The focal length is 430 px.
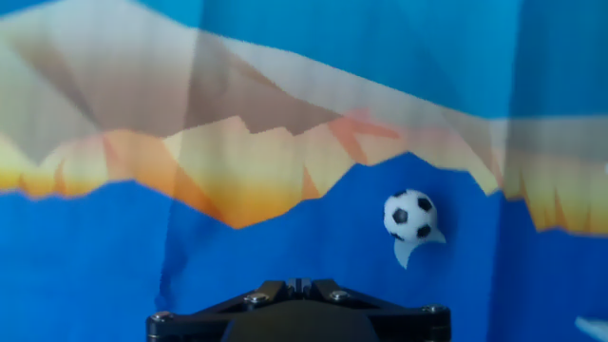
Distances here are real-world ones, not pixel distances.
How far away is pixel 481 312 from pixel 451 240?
2.00 inches

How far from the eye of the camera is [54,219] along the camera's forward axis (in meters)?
0.319

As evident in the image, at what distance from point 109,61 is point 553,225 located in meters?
0.334

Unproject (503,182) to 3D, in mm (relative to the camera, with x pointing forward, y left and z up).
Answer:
(293, -134, -11)

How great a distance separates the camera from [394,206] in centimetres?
27.6

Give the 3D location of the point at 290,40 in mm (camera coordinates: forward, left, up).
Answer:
(310, 12, 91)

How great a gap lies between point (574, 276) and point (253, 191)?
0.738ft

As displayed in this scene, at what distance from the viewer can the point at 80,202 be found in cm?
31.8

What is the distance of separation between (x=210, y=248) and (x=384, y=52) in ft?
0.612

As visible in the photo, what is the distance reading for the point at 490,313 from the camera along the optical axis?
290 mm

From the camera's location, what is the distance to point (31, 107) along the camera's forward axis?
0.323 metres

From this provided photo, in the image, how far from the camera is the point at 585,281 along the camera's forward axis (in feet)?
0.939

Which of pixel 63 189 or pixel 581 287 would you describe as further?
pixel 63 189

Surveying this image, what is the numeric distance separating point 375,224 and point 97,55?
239mm

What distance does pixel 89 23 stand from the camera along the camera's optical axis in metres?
0.322

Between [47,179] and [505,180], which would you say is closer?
[505,180]

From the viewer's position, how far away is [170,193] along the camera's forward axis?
0.312 m

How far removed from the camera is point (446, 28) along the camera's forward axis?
301 mm

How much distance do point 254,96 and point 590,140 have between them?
0.762ft

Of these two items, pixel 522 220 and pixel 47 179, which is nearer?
pixel 522 220

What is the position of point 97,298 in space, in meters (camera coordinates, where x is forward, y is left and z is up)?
(0.314, 0.153, -0.096)
